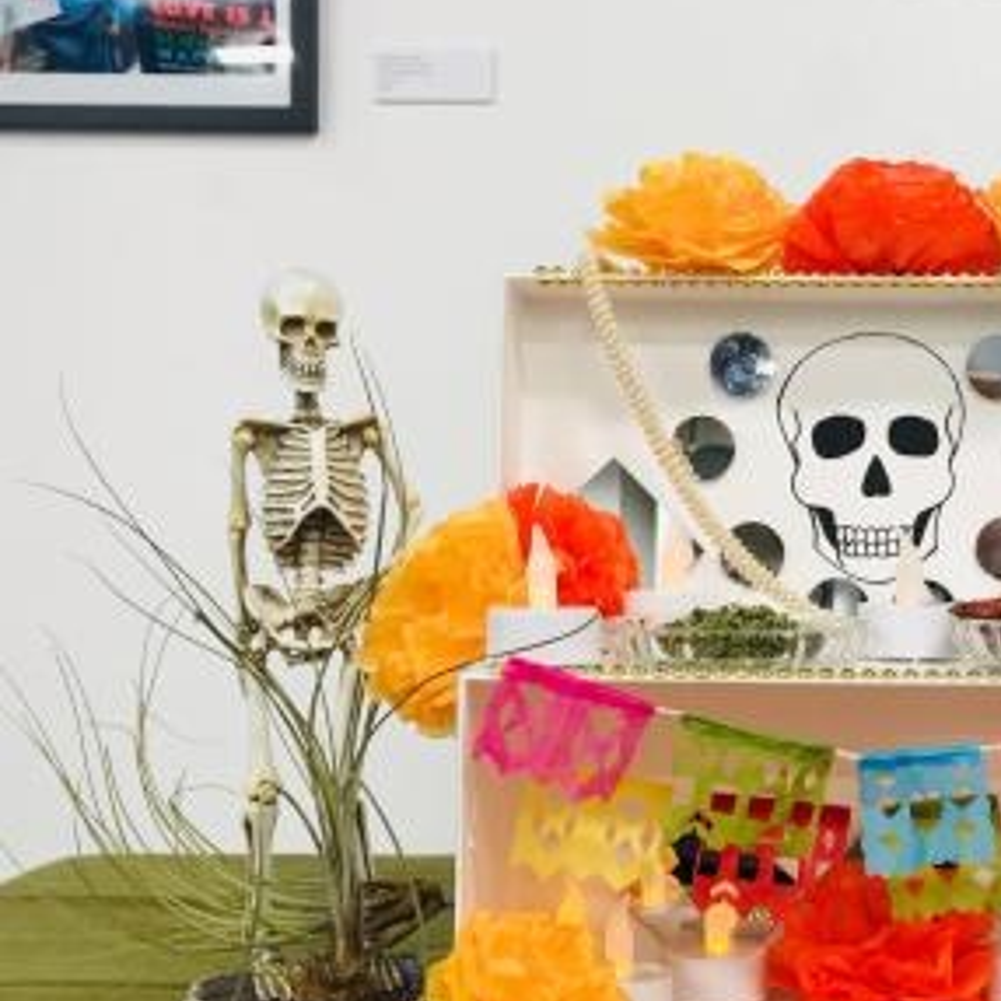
Looking through the camera, the glass bowl near (736, 645) is about 93.1 cm away.
Relative to the camera, the anatomical skeleton model sits at a depth of 94.5 cm.
In camera coordinates, the spot at pixel (631, 348) has a depth of 104.6 cm.
The range from the camera to the spot at pixel (785, 337) is 104.9 cm.
The range from the camera to the spot at pixel (645, 600) is 98.7 cm.
The distance between the lens and the spot at pixel (936, 246) is 101.2 cm.
Measured point to point, the anatomical skeleton model near (313, 610) and the glass bowl near (736, 645) are 16.0 cm apart.
